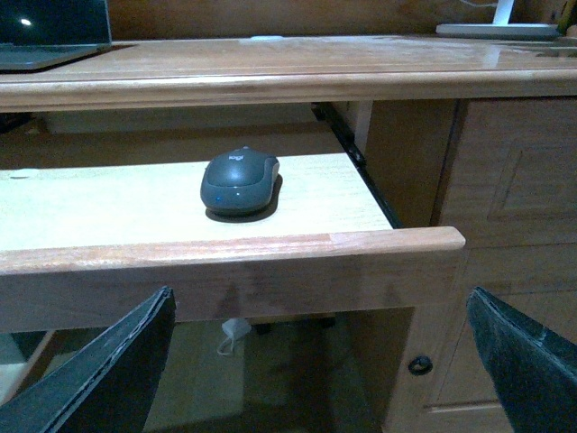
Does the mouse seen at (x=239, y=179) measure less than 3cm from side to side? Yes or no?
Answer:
No.
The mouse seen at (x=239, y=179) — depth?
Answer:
Somewhere near 26.4cm.
